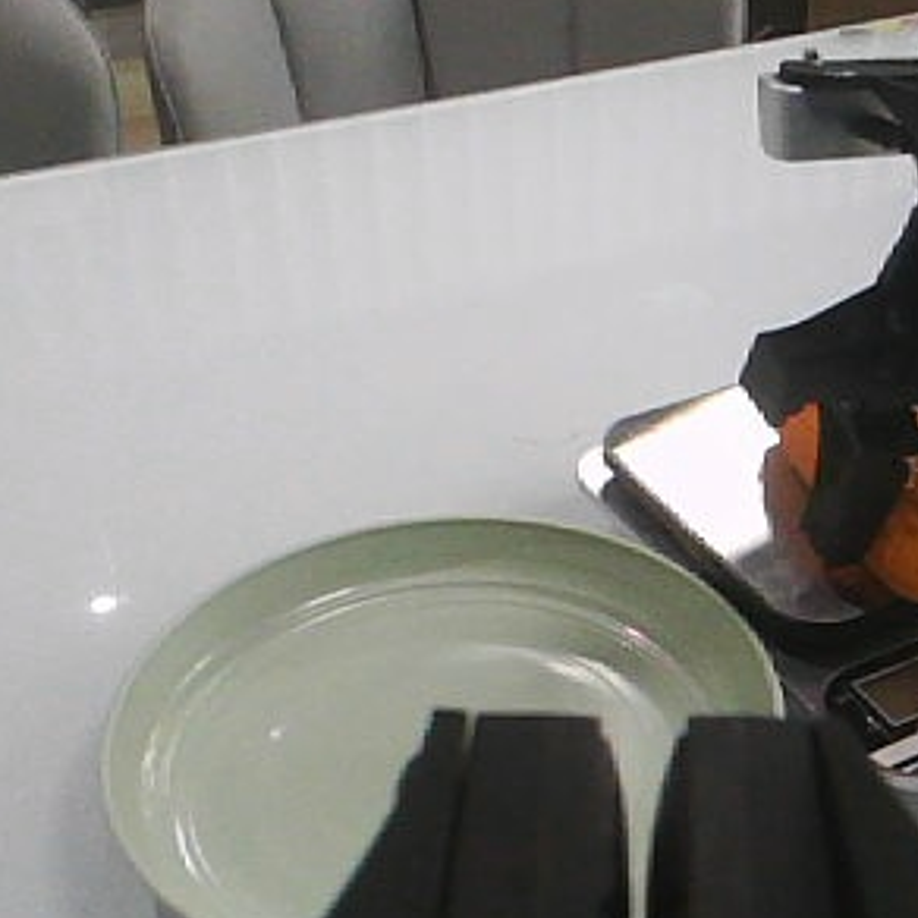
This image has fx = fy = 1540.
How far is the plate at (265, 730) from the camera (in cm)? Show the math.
Real size: about 19.5 cm
Opposite edges: (106, 778), (774, 677)
Apparent size = sqrt((774 - 106)^2 + (778 - 677)^2) = 676 px
Depth = focal length * real size / apparent size = 1540 * 19.5 / 676 = 44.4 cm
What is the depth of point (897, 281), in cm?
43.2
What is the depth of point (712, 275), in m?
0.78
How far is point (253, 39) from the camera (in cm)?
115.7
